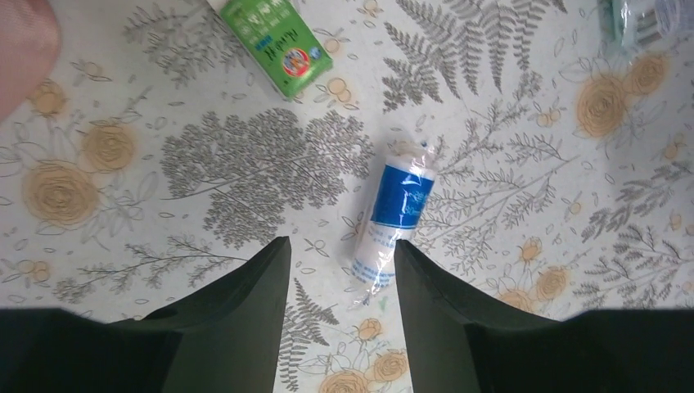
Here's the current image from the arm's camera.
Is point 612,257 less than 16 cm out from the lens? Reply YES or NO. NO
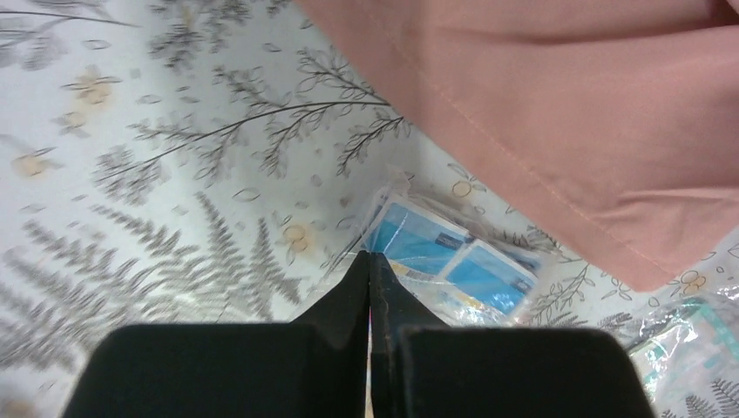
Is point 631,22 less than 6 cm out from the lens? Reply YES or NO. NO
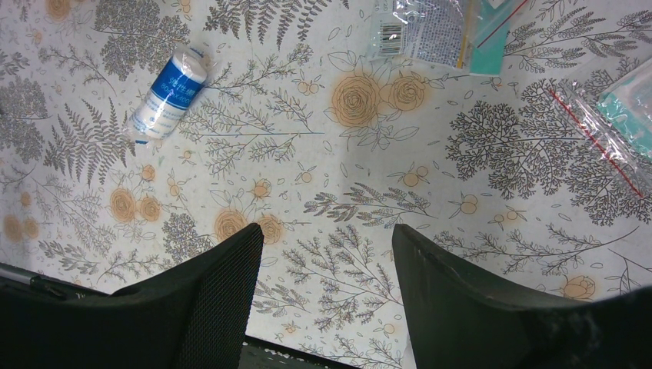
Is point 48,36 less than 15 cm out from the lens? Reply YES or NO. NO
